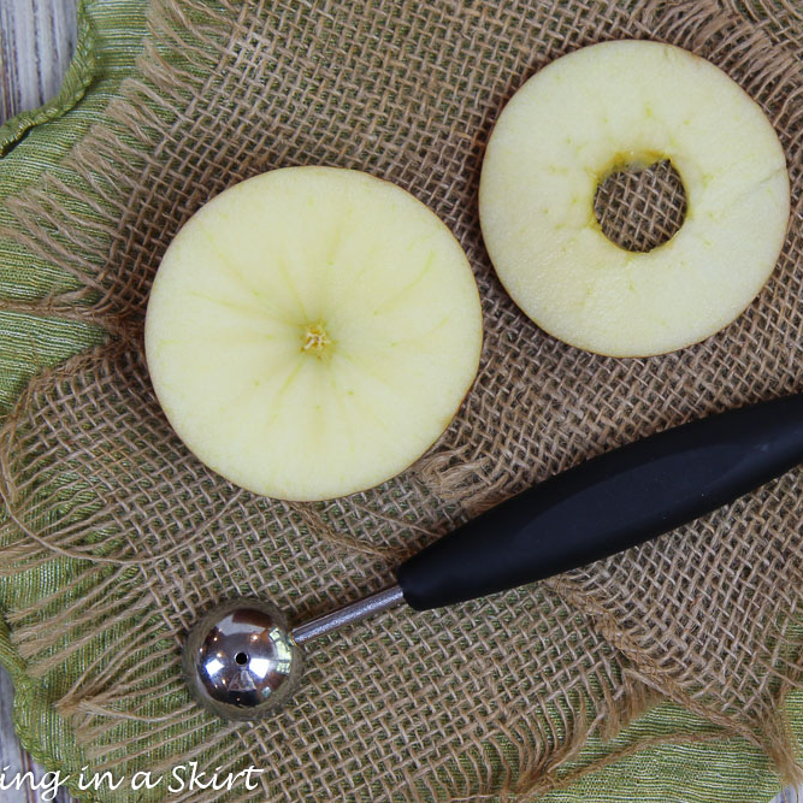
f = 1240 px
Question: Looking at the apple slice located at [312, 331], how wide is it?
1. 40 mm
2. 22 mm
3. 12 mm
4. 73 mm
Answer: 4

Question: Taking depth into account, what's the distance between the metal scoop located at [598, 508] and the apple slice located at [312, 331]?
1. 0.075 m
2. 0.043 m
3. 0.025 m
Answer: 1

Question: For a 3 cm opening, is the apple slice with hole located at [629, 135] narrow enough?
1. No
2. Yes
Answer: 1

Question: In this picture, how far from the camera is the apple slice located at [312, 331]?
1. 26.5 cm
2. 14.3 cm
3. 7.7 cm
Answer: 1

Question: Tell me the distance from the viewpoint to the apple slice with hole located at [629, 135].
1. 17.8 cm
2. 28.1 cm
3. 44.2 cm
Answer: 2

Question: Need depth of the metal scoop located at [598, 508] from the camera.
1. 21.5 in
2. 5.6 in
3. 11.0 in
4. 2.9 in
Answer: 3

